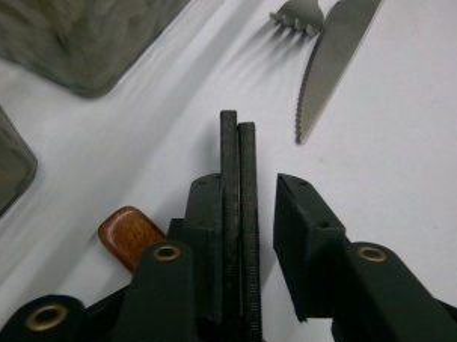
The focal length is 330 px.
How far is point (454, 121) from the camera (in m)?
0.154
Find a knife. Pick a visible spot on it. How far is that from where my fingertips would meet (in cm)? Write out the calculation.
Where the fingertips would meet: pixel (248, 202), depth ~ 11.4 cm
Knife: pixel (329, 70), depth ~ 15.8 cm
Ahead = object depth - fingertip depth = 15.8 - 11.4 = 4.4 cm
Right of the fingertips ~ 4.3 cm
Down from the fingertips ~ -6.1 cm
Total distance = sqrt(ahead**2 + right**2 + down**2) = sqrt(4.4**2 + 4.3**2 + (-6.1)**2) = 8.7 cm
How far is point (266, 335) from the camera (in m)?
0.105
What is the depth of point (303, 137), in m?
0.139
